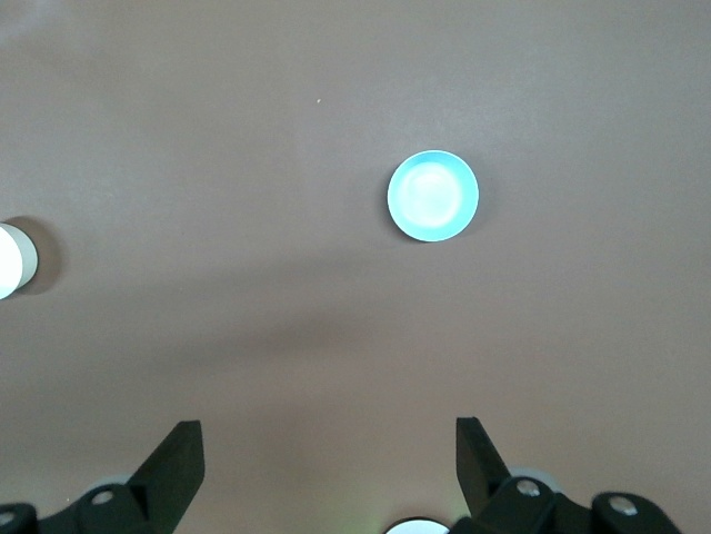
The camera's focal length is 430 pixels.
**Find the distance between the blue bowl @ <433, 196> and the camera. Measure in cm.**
60.9cm

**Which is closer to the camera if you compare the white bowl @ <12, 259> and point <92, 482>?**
the white bowl @ <12, 259>

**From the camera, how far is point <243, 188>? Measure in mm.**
622mm

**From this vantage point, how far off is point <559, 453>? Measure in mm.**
678mm

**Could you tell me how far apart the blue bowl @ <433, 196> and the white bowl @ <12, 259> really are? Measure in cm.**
60.5cm

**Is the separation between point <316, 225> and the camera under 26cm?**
no

